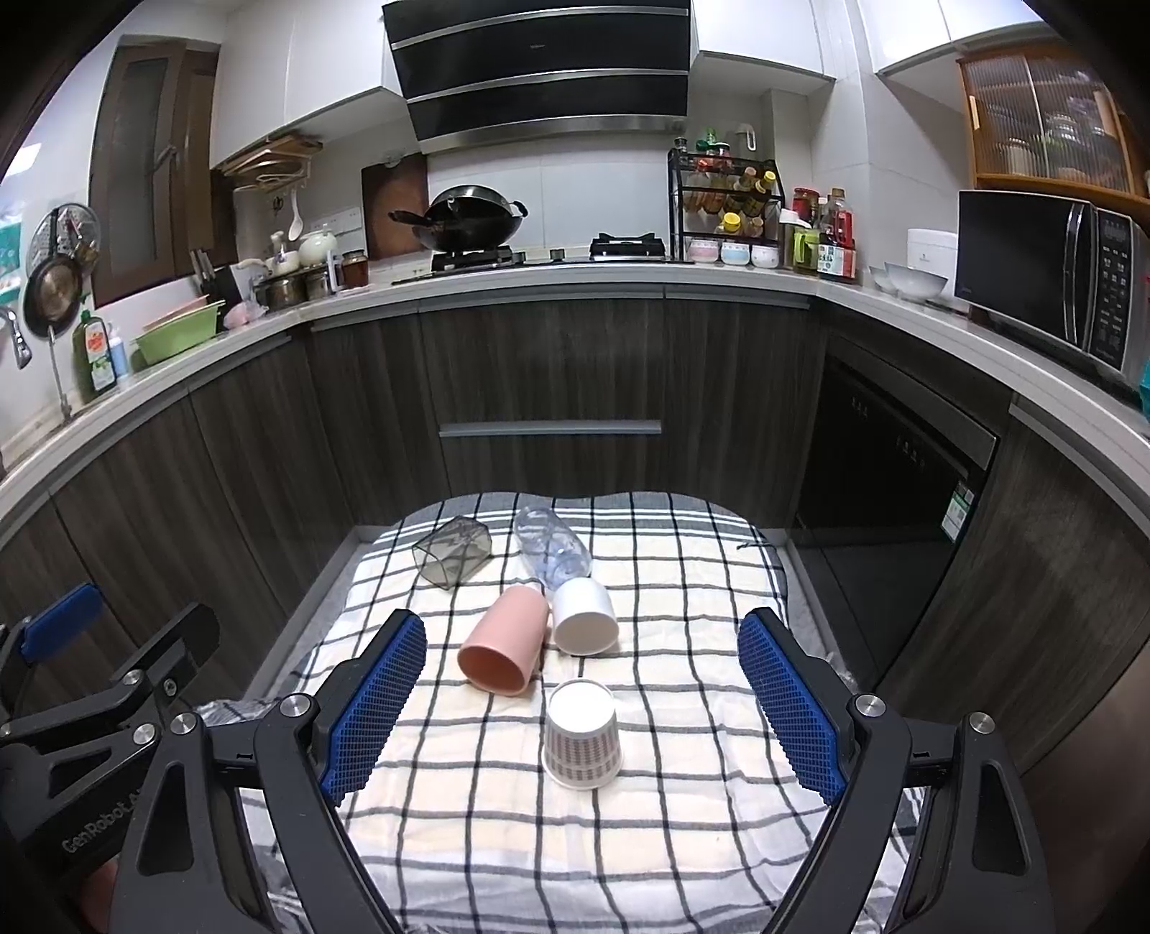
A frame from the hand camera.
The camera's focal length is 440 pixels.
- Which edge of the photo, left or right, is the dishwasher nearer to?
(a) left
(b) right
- b
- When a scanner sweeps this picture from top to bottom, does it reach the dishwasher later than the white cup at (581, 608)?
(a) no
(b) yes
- a
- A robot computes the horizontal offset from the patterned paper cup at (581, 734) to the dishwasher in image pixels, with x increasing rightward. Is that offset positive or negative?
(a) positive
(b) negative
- a
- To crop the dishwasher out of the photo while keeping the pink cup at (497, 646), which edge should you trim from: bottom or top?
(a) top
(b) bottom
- a
